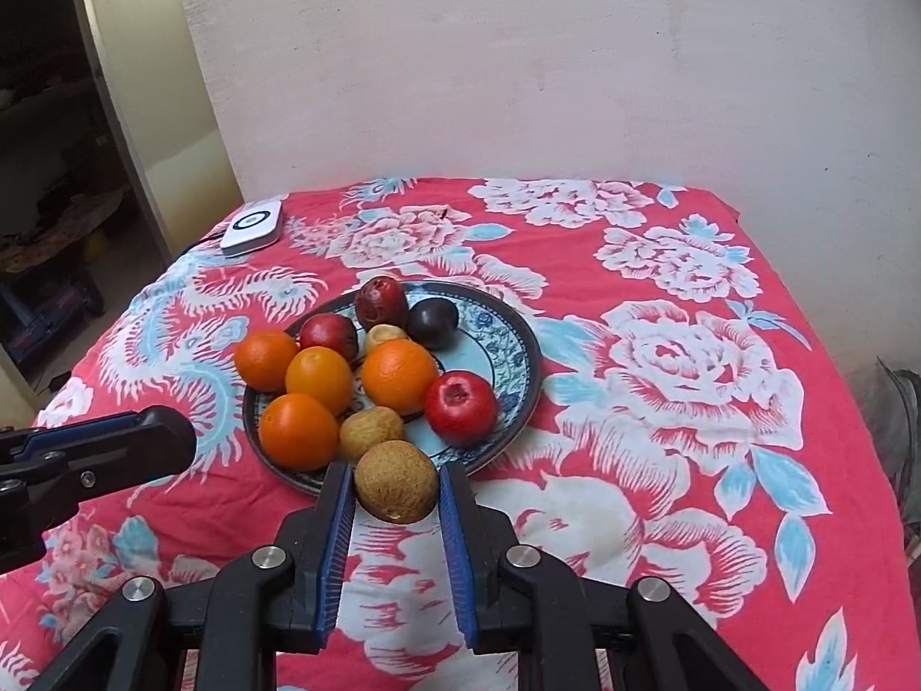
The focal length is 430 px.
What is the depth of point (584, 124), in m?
0.349
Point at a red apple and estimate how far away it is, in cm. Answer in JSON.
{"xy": [462, 406], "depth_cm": 16.3}
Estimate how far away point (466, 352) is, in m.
0.223
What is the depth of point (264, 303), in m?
0.305
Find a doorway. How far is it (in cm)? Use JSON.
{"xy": [43, 215], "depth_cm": 227.0}
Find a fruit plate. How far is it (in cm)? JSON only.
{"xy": [493, 343], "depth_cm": 22.2}
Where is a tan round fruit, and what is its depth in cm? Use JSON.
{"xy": [395, 476], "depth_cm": 11.1}
